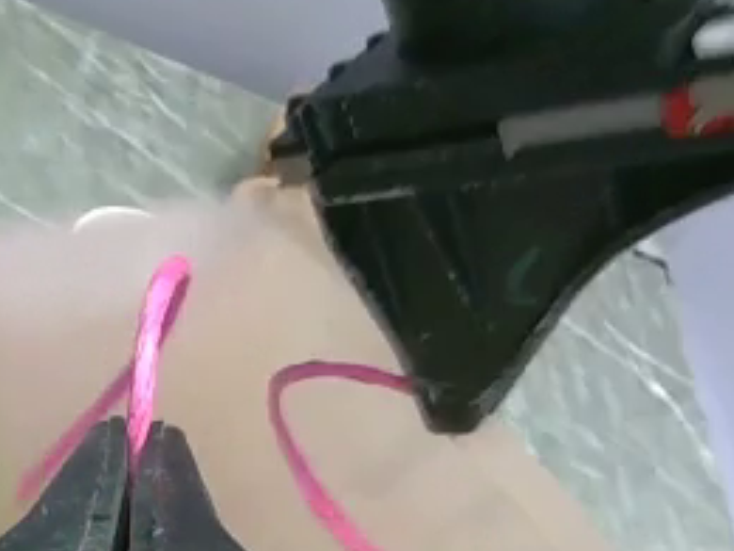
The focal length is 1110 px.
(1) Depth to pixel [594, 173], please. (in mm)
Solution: Roughly 227 millimetres.
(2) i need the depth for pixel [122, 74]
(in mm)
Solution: I'd estimate 736 millimetres.
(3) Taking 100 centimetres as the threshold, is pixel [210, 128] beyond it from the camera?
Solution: no
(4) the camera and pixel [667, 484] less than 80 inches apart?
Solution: yes
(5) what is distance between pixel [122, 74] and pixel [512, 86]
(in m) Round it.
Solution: 0.57 metres or so.
